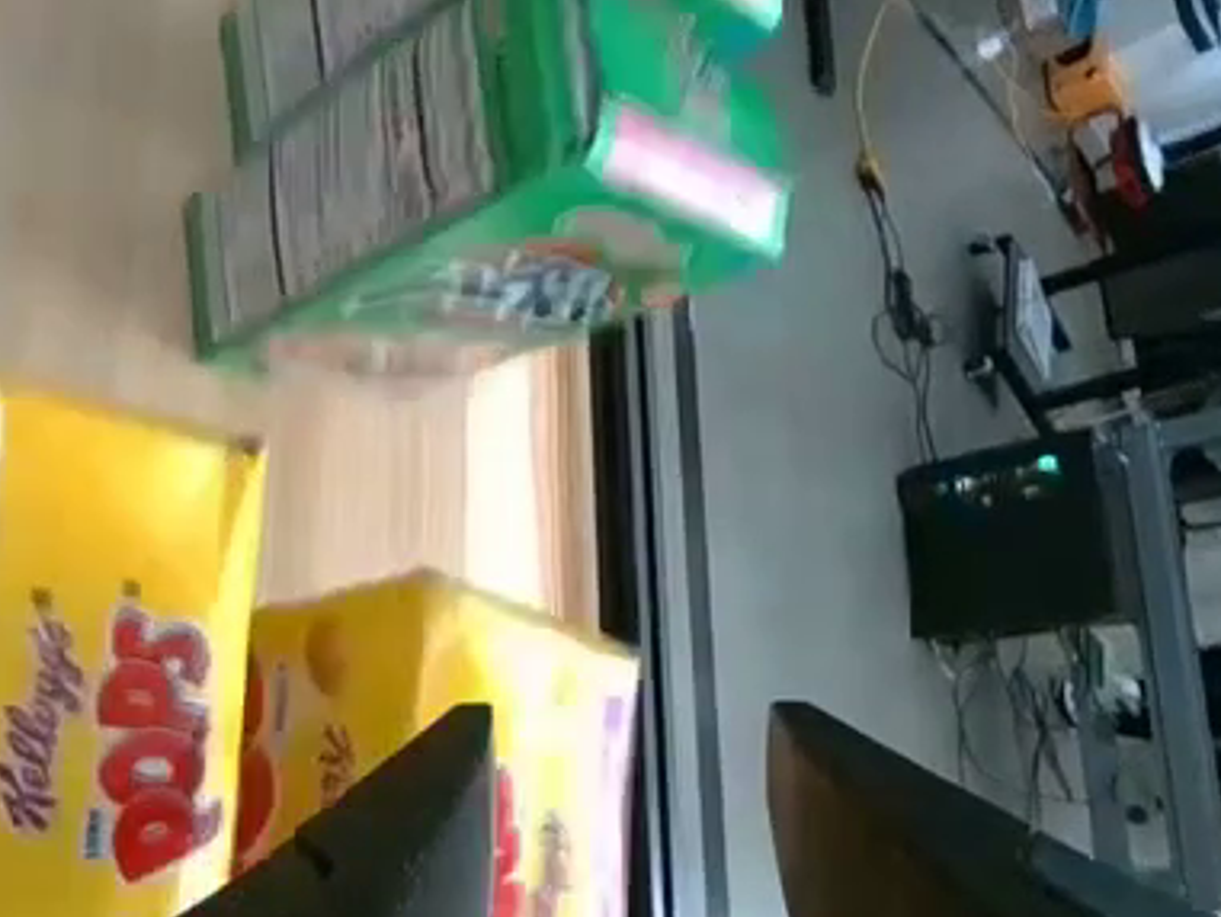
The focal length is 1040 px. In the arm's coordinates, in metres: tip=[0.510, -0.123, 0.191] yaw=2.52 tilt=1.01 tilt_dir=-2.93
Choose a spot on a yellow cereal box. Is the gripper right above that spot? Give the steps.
Yellow cereal box: pixel (402, 649)
Where the gripper would land: (55, 811)
Offset right in the image ≈ -0.009 m (measured in the arm's xy plane; from this camera angle, the point appears right of the landing spot)
Offset up in the image ≈ 0.014 m
Image right, in the arm's axes = (cos(yaw), sin(yaw)) = (cos(2.52), sin(2.52)) = (-0.813, 0.582)
Image up, in the arm's axes = (-sin(yaw), cos(yaw)) = (-0.582, -0.813)
Move = offset right * image right + offset up * image up = -0.009 * (-0.813, 0.582) + 0.014 * (-0.582, -0.813) = (-0.001, -0.017) m
Target = tip + move = (0.510, -0.123) + (-0.001, -0.017) = (0.509, -0.140) m
Length of the move = sqrt((-0.001)^2 + (-0.017)^2) = 0.017 m
Lined up (within 0.02 m)? 0.017 < 0.02, so yes
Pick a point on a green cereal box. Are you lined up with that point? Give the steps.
Green cereal box: pixel (520, 181)
Where the gripper would land: (55, 811)
Offset right in the image ≈ 0.017 m
Offset up in the image ≈ 0.101 m
Image right, in the arm's axes = (cos(yaw), sin(yaw)) = (cos(2.52), sin(2.52)) = (-0.813, 0.582)
Image up, in the arm's axes = (-sin(yaw), cos(yaw)) = (-0.582, -0.813)
Move = offset right * image right + offset up * image up = 0.017 * (-0.813, 0.582) + 0.101 * (-0.582, -0.813) = (-0.073, -0.072) m
Target = tip + move = (0.510, -0.123) + (-0.073, -0.072) = (0.437, -0.195) m
Length of the move = sqrt((-0.073)^2 + (-0.072)^2) = 0.103 m
Lined up (within 0.02 m)? 0.103 >= 0.02, so no
